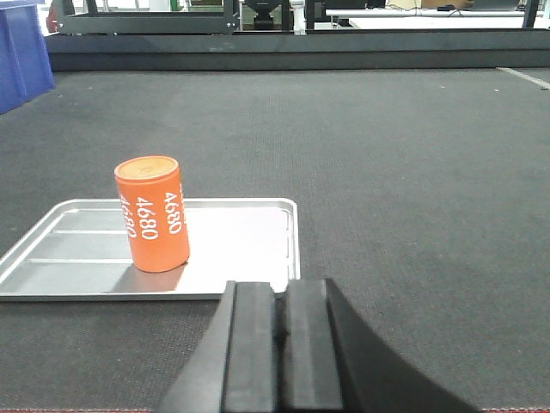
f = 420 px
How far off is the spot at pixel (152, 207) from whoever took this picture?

31.1 cm

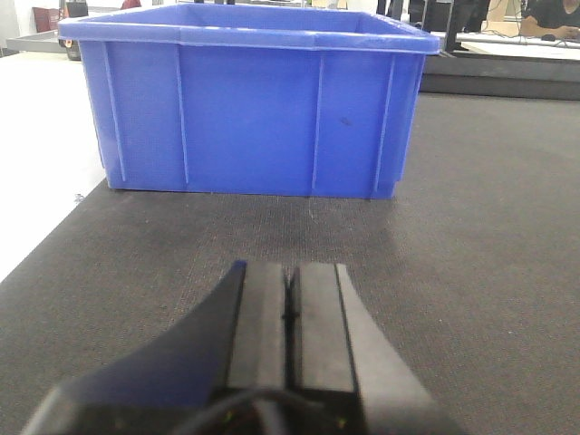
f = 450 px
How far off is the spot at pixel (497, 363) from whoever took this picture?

28.1 cm

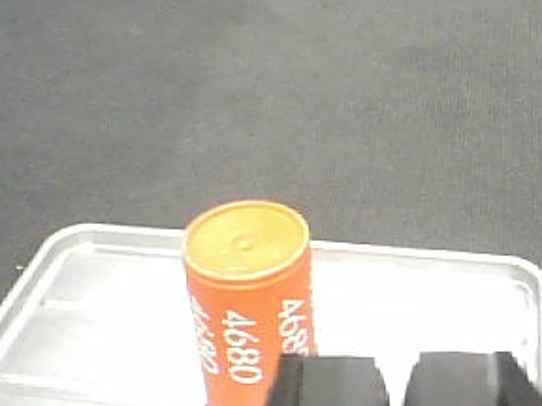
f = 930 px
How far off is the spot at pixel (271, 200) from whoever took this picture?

48.3 cm

